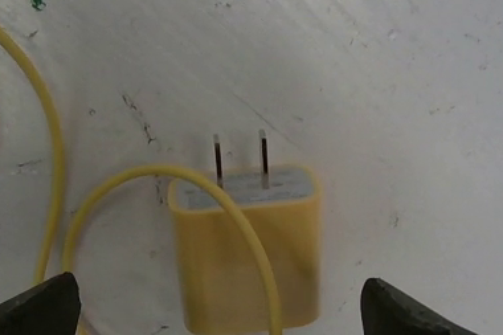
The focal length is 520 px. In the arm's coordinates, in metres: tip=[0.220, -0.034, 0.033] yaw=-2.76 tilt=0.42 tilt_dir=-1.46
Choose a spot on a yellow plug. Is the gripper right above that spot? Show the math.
Yellow plug: at (246, 252)
Where the gripper would land: (217, 283)
Error right in the image: about 0.007 m
Error up in the image: about 0.012 m
Image right, in the arm's axes = (cos(yaw), sin(yaw)) = (cos(-2.76), sin(-2.76)) = (-0.928, -0.372)
Image up, in the arm's axes = (-sin(yaw), cos(yaw)) = (0.372, -0.928)
Move = error right * image right + error up * image up = 0.007 * (-0.928, -0.372) + 0.012 * (0.372, -0.928) = (-0.002, -0.014) m
Goal = tip + move = (0.220, -0.034) + (-0.002, -0.014) = (0.218, -0.048) m
Length of the move = sqrt((-0.002)^2 + (-0.014)^2) = 0.014 m
Lined up (within 0.02 m)? 0.014 < 0.02, so yes
